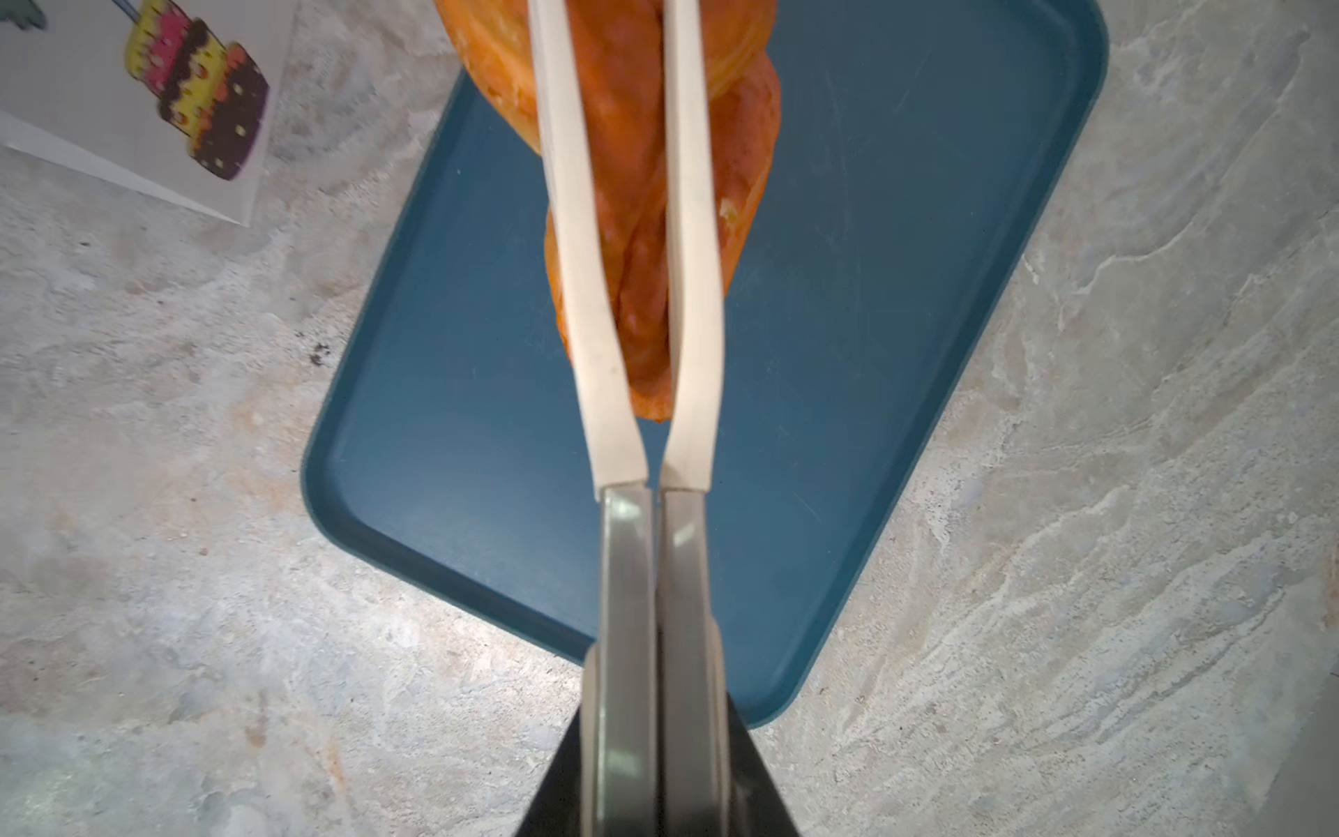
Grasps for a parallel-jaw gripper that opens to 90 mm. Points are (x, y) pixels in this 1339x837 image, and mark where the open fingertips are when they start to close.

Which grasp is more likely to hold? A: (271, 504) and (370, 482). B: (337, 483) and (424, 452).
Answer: A

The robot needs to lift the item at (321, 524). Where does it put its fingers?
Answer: [[285, 434], [377, 414]]

